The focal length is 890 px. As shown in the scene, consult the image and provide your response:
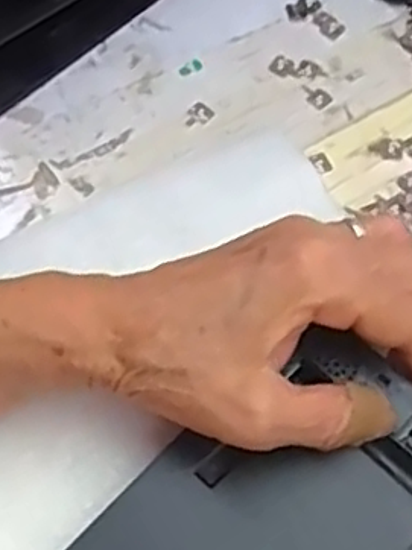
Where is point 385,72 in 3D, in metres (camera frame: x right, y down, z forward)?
(0.084, -0.094, 0.421)

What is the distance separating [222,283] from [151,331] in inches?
1.11

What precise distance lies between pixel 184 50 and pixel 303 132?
7.1cm

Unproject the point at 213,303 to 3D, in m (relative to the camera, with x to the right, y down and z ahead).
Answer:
(0.002, 0.009, 0.283)

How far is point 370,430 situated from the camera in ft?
0.977

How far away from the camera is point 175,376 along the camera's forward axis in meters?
0.274

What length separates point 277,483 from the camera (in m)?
0.306

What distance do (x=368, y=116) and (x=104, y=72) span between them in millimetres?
122

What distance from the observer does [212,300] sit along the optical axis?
285 mm

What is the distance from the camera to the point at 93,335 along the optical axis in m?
0.286

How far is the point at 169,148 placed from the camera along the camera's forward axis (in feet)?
1.298

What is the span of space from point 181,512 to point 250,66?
21.6cm

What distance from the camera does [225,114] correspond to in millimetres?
406

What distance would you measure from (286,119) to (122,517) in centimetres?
19.5

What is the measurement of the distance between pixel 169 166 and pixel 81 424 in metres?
0.123

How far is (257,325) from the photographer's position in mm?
279

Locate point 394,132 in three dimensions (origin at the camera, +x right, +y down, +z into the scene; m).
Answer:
(0.084, -0.063, 0.402)

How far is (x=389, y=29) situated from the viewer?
43.5 centimetres
